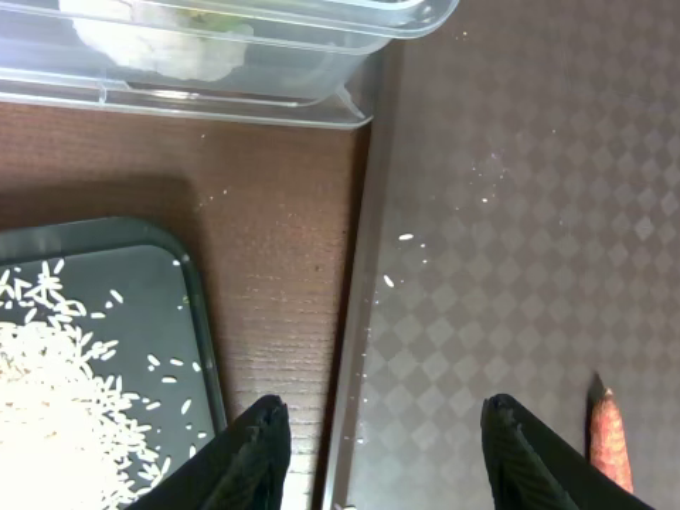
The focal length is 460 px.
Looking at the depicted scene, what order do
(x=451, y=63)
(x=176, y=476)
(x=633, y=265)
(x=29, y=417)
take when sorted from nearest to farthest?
1. (x=176, y=476)
2. (x=29, y=417)
3. (x=451, y=63)
4. (x=633, y=265)

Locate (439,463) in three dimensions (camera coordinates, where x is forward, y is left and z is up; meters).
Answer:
(0.233, -0.052, -0.108)

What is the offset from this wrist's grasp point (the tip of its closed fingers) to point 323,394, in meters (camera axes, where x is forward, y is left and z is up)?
(0.127, 0.015, -0.033)

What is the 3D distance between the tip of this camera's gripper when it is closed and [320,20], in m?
0.100

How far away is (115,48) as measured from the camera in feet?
0.573

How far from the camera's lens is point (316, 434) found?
22.2 cm

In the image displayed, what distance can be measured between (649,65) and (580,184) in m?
0.089

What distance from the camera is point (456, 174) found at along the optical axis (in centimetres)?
23.3

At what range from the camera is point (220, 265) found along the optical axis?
0.697 feet

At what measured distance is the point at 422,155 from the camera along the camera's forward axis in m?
0.230

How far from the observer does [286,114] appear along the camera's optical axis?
21.6 cm

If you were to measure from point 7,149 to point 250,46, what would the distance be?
114mm

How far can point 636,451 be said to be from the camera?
0.259m

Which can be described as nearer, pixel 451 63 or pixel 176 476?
pixel 176 476

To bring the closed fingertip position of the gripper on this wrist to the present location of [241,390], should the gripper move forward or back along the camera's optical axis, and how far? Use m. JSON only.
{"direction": "forward", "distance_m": 0.120}

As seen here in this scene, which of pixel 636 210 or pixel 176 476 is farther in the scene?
pixel 636 210

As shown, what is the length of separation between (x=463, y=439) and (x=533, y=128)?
171 mm

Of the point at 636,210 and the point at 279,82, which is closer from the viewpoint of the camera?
the point at 279,82

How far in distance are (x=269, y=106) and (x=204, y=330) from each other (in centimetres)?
10.5

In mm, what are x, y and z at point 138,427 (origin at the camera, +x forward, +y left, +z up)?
(203, 85, -73)

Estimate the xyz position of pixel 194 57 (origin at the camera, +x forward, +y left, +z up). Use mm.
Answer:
(179, 54, 75)

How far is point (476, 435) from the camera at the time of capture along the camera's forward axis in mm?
237

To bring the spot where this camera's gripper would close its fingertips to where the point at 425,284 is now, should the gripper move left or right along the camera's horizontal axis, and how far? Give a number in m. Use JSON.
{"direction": "right", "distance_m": 0.036}

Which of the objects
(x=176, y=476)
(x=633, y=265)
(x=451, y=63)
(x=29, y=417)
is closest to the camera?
(x=176, y=476)

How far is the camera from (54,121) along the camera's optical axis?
199mm

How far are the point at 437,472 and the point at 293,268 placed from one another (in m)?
0.128

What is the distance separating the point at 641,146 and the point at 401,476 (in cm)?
23.2
